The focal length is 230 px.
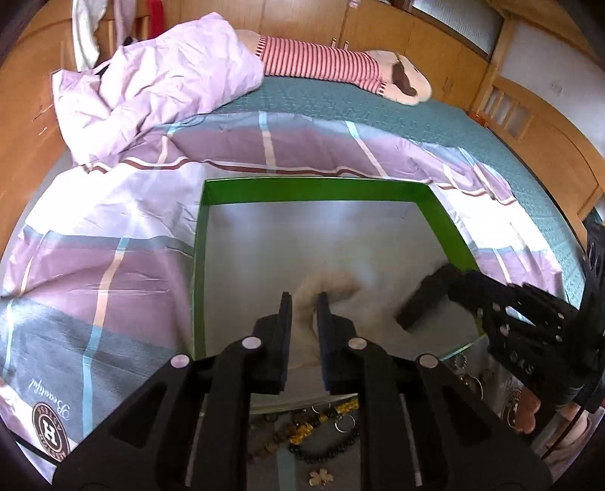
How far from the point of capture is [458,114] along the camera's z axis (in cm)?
98.0

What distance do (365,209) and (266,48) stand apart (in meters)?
0.774

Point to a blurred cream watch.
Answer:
(325, 287)

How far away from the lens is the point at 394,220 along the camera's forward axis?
1.000ft

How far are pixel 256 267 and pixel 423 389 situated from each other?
21.1 centimetres

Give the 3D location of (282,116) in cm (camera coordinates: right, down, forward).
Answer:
(-4.4, -27.4, 45.8)

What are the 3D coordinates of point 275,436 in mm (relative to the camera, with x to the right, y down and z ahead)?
(-23, 167, 145)

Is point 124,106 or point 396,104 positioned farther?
point 396,104

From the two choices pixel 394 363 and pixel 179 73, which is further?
pixel 179 73

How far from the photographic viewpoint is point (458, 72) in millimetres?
910

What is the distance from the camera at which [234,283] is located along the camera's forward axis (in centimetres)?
22.9

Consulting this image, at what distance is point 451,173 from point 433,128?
342mm

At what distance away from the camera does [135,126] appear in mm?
317

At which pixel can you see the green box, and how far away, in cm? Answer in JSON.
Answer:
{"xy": [314, 187], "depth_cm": 24.8}

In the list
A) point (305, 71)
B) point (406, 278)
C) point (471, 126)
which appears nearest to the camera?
point (406, 278)

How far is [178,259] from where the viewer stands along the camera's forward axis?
0.226 meters

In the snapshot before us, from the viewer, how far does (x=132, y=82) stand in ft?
1.034

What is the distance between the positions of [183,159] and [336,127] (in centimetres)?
32.6

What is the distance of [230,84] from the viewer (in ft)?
1.484
